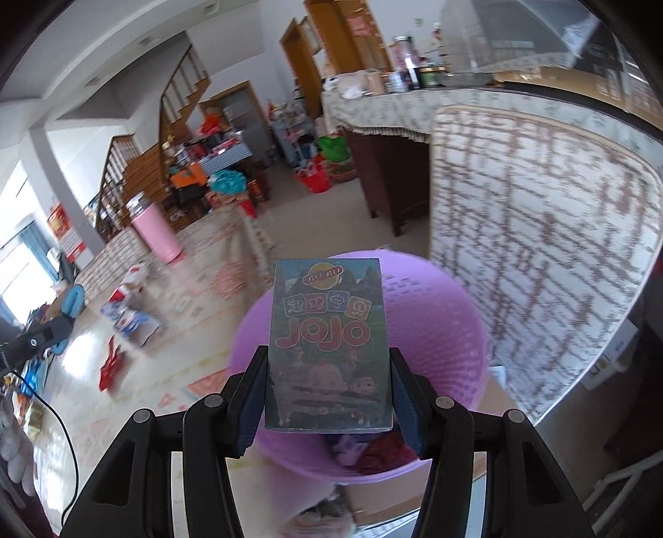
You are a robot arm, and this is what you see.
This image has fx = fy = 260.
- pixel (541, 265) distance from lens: 257 millimetres.
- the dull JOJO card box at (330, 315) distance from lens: 120 millimetres.
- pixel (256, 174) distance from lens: 2923 millimetres.
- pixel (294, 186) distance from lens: 3053 millimetres.
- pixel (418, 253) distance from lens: 1403 millimetres.
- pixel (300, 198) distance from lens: 2657 millimetres.
